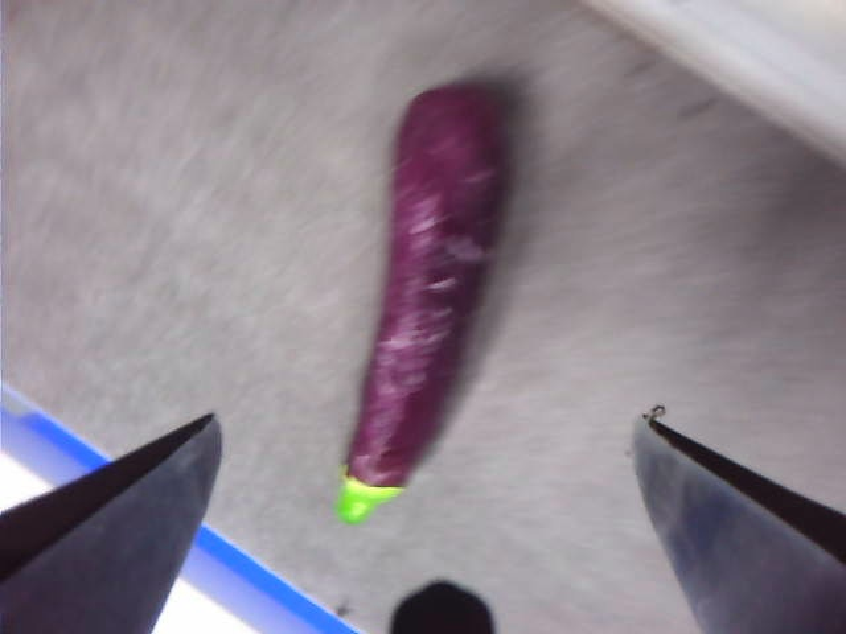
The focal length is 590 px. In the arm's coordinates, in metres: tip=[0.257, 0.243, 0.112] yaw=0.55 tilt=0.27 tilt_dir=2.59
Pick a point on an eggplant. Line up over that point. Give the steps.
Eggplant: pixel (430, 297)
Where the gripper would land: (459, 359)
Error right in the picture ≈ -0.009 m
Error up in the picture ≈ 0.023 m
Picture right, in the arm's axes = (cos(yaw), sin(yaw)) = (cos(0.55), sin(0.55)) = (0.853, 0.523)
Picture up, in the arm's axes = (-sin(yaw), cos(yaw)) = (-0.523, 0.853)
Move = error right × picture right + error up × picture up = -0.009 × (0.853, 0.523) + 0.023 × (-0.523, 0.853) = (-0.020, 0.015) m
Target = tip + move = (0.257, 0.243) + (-0.020, 0.015) = (0.237, 0.258) m
Length of the move = √((-0.020)² + 0.015²) = 0.025 m
Lined up to begin with (within 0.02 m)? 0.025 ≥ 0.02, so no
